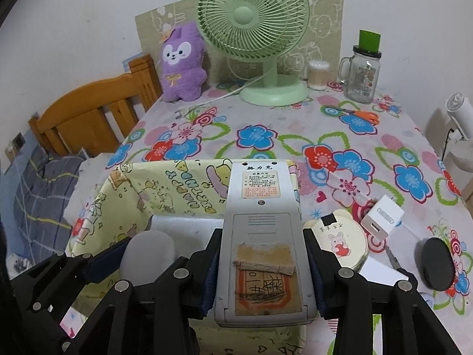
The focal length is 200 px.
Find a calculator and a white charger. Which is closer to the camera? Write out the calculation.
Calculator: at (262, 237), depth: about 10.3 cm
White charger: at (382, 218), depth: about 21.1 cm
Compare the depths: 10.3 < 21.1
Closer: calculator
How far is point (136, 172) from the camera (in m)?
0.186
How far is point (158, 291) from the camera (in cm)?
6.3
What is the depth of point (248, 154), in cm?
33.1
